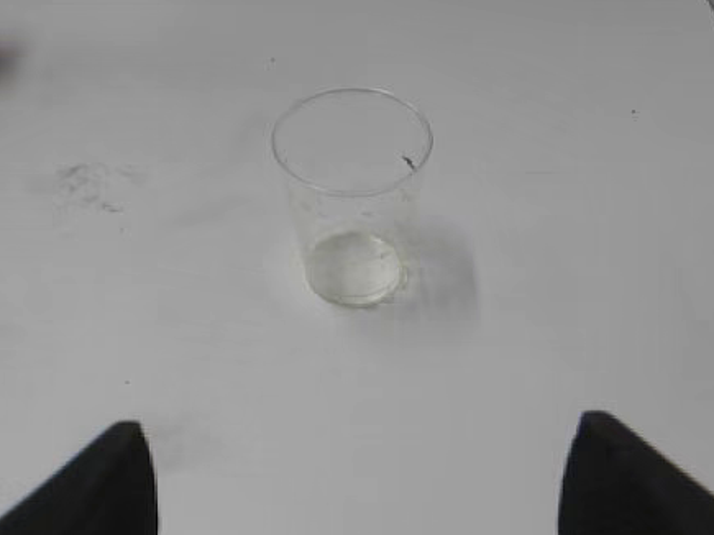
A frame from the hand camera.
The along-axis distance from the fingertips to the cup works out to 12.1 inches.
